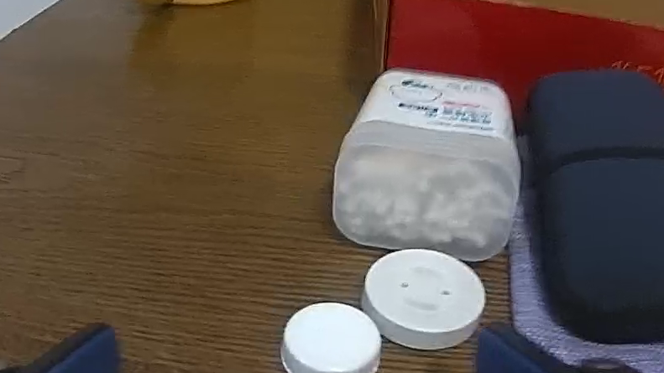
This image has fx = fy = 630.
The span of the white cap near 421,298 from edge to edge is 1.6 inches.
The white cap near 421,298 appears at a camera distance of 7.8 inches.
